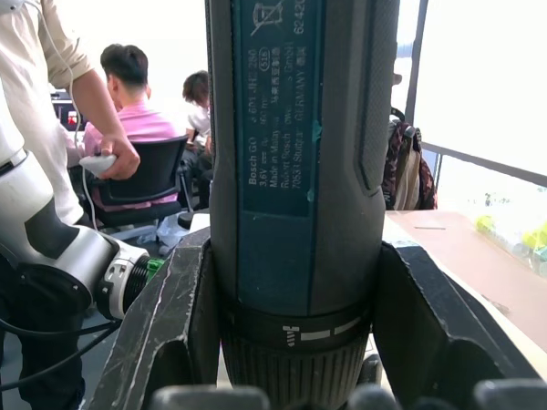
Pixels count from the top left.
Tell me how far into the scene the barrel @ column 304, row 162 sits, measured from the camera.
Roughly 6.2 cm from the viewpoint.
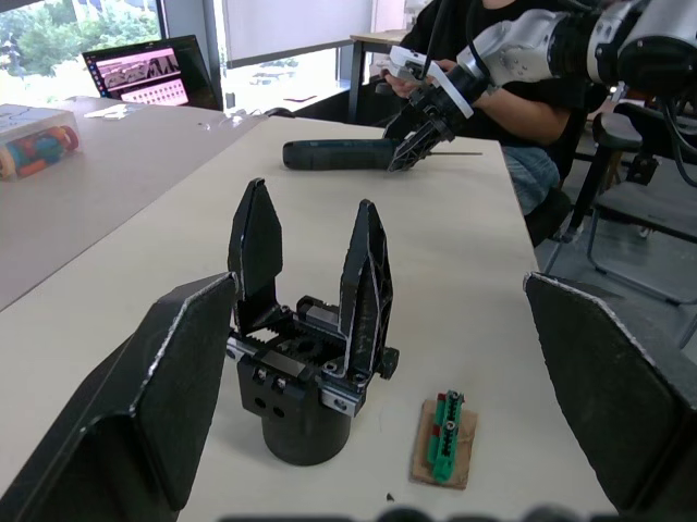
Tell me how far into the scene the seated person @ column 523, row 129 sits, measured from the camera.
Roughly 90.4 cm from the viewpoint.
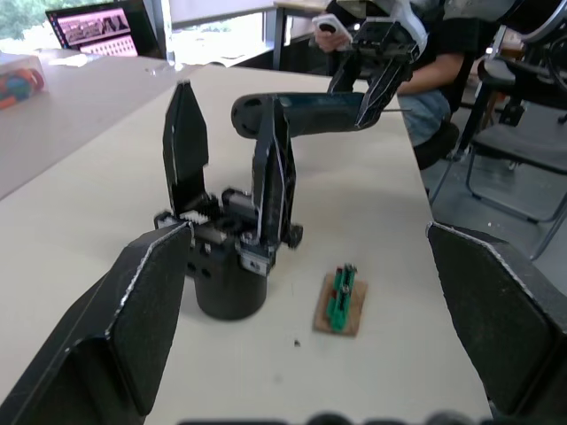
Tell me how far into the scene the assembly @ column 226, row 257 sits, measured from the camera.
Roughly 18.2 cm from the viewpoint.
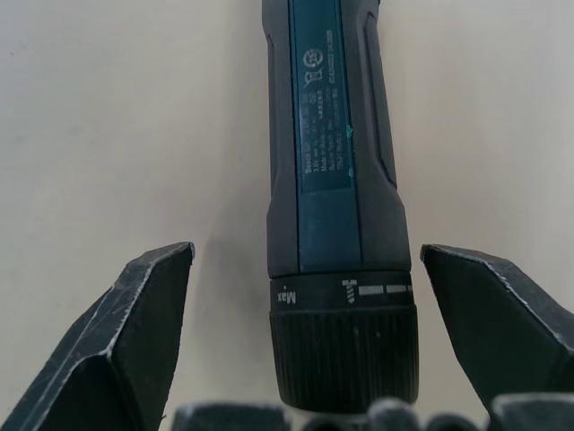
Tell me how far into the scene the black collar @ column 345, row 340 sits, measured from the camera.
Roughly 8.2 cm from the viewpoint.
